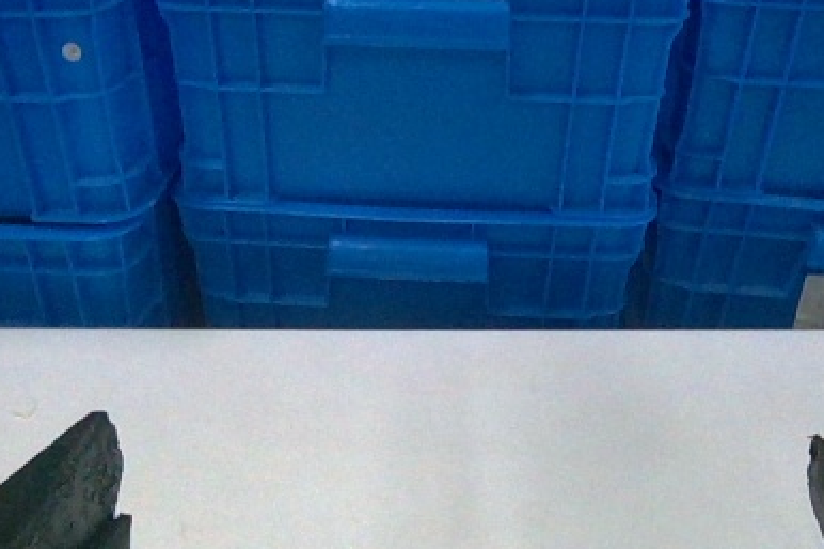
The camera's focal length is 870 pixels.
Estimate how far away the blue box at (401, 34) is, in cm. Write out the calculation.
True size ≈ 28.7 cm
Edge pixels: (171, 34), (675, 34)
Apparent size = 675 − 171 = 504 px
Depth = focal length × true size ÷ apparent size = 870 × 28.7 ÷ 504 = 49.5 cm
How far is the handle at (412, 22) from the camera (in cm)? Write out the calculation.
True size ≈ 9.9 cm
Edge pixels: (324, 20), (508, 26)
Apparent size = √((508 − 324)² + (26 − 20)²) = 184 px
Depth = focal length × true size ÷ apparent size = 870 × 9.9 ÷ 184 = 46.8 cm
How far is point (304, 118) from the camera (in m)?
0.52
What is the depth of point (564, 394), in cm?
47.8
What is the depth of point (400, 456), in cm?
43.8
